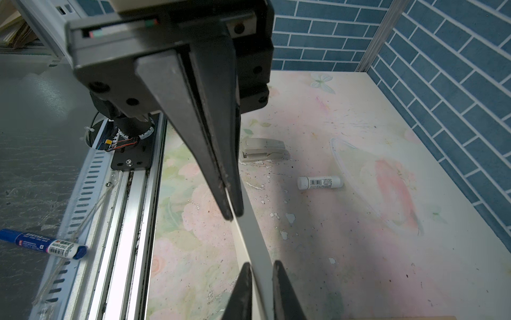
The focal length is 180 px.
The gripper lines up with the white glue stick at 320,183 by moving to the right.
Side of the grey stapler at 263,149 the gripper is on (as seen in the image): left
